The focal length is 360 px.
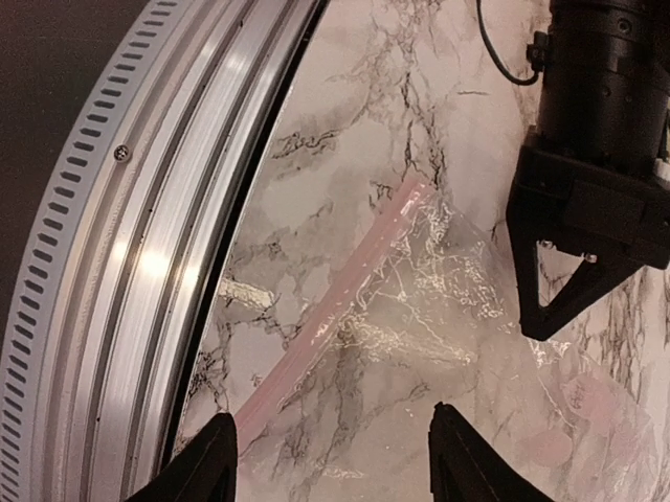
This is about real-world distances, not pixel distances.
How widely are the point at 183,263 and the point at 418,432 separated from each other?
0.169m

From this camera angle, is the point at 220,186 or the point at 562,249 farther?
the point at 220,186

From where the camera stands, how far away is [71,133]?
194 mm

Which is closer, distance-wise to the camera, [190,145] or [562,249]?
[562,249]

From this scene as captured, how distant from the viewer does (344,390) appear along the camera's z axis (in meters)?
0.192

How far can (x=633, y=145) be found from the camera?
9.6cm

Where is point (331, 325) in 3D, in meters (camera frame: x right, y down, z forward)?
(0.003, 0.043, 0.196)

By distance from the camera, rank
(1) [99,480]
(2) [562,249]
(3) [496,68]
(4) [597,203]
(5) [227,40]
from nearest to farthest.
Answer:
(4) [597,203]
(2) [562,249]
(1) [99,480]
(5) [227,40]
(3) [496,68]

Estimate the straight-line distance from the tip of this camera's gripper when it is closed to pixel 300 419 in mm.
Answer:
104

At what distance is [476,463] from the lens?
2.57 inches

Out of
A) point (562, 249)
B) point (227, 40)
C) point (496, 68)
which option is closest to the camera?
point (562, 249)

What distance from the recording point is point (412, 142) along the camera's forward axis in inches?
8.62

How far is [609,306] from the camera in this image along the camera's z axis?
0.221 metres

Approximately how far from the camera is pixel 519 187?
127mm

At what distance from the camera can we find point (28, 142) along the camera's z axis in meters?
0.189

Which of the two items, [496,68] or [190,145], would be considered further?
[496,68]

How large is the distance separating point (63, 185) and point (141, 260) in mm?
80

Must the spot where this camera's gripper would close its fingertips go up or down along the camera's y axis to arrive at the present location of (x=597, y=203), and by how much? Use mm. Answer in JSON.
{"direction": "up", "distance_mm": 67}

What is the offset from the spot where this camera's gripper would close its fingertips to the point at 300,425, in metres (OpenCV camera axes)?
(-0.015, 0.047, 0.092)

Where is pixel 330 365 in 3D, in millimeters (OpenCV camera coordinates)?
(2, 65, 193)

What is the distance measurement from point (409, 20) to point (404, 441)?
0.296 metres

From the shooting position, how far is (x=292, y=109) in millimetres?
213

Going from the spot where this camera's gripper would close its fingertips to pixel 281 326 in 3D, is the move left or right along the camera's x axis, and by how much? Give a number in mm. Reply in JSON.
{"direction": "left", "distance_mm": 26}

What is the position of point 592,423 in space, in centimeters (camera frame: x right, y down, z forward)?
(20.7, 13.6, 20.5)

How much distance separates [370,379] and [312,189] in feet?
0.371

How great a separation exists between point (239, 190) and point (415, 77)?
0.143 m

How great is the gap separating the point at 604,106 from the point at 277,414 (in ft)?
0.693
